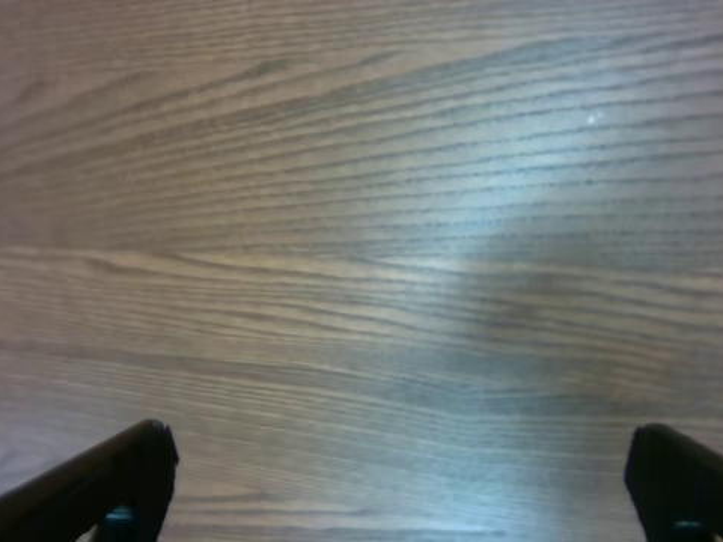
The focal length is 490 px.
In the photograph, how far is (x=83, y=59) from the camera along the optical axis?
34.8cm

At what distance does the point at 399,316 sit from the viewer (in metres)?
0.294

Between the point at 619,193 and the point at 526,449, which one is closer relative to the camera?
the point at 619,193

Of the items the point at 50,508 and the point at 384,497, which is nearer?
the point at 50,508

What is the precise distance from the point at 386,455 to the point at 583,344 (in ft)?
0.456

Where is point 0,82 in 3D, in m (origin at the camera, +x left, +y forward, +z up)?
(0.261, 0.374, 0.137)

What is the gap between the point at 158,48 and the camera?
32.7cm

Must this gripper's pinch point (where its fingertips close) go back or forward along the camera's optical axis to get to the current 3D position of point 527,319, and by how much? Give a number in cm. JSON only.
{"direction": "forward", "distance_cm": 17.5}

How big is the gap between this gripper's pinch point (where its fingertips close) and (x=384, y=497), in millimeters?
243

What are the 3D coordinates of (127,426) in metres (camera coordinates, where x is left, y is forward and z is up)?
(0.171, 0.373, -0.115)

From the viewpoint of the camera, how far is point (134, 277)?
35.4 centimetres

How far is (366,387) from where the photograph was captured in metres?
0.306

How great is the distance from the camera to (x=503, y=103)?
0.854 ft

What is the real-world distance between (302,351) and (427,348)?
3.23 inches

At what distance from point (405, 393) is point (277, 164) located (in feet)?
0.532

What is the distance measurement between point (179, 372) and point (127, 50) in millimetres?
220

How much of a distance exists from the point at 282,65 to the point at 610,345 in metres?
0.251

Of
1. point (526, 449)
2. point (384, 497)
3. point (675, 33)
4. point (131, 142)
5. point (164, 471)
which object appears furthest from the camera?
point (131, 142)

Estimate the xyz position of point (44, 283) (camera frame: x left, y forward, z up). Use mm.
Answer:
(235, 382, -10)

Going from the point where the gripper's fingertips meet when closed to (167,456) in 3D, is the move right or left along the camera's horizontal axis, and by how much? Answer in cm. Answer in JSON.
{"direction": "left", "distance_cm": 4.4}

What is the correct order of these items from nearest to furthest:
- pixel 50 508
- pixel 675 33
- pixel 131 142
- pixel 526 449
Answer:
pixel 50 508
pixel 675 33
pixel 526 449
pixel 131 142

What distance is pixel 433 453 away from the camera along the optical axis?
29.7 cm

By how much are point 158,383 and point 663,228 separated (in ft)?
1.109

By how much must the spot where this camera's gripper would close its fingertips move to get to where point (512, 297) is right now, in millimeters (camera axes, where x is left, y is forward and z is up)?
(-78, 176, 20)

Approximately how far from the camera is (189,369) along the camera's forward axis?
349 mm

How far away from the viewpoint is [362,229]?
29.5cm

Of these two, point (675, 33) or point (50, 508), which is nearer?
point (50, 508)
